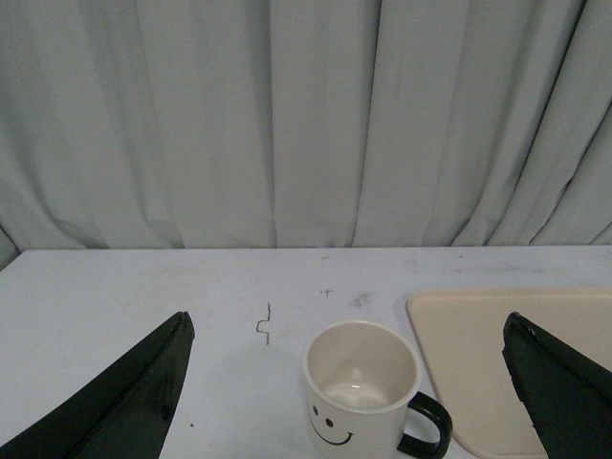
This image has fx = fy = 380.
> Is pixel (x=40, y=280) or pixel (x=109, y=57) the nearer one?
pixel (x=109, y=57)
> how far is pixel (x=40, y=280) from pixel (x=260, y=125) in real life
0.383 metres
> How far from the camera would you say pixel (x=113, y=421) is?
0.066 metres
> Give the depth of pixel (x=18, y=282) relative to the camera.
0.532 metres
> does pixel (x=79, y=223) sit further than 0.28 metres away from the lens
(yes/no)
yes
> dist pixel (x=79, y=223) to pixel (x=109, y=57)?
0.261 metres
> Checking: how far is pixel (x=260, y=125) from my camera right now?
0.473 metres
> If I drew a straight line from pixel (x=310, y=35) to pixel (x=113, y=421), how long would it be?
0.423 metres
